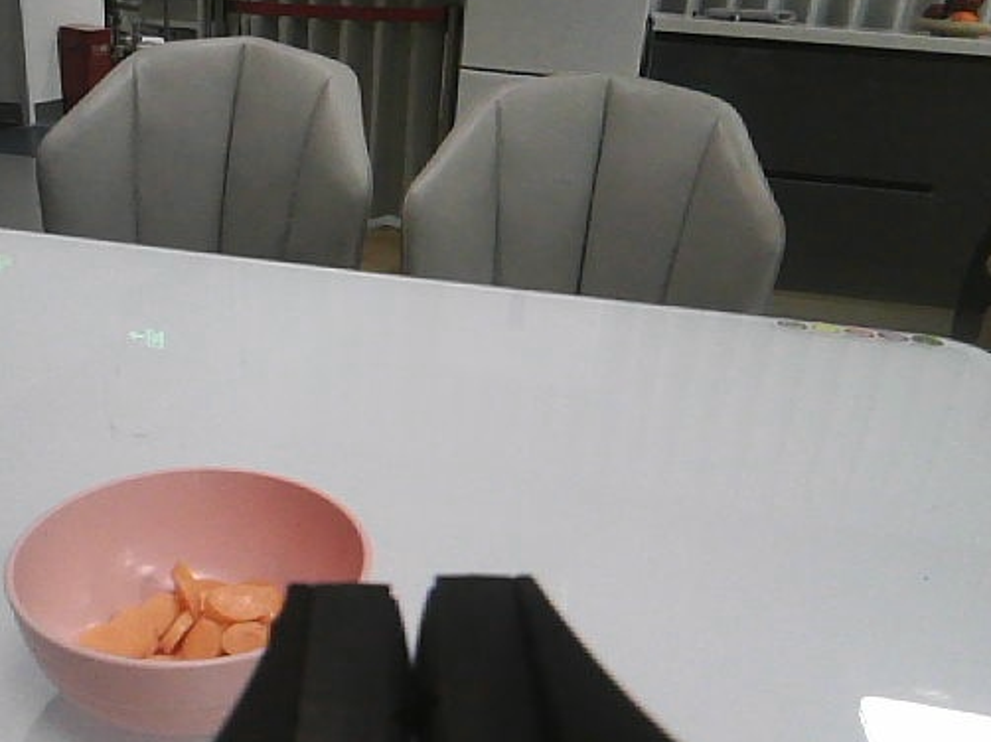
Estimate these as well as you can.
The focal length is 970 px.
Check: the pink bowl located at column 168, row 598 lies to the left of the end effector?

yes

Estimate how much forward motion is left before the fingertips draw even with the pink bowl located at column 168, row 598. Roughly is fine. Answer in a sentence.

Measured along the approach axis, the fingertips are short of the pink bowl located at column 168, row 598 by 26 centimeters.

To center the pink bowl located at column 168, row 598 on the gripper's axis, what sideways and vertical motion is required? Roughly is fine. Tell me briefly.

Go 10 centimeters left and 16 centimeters down.

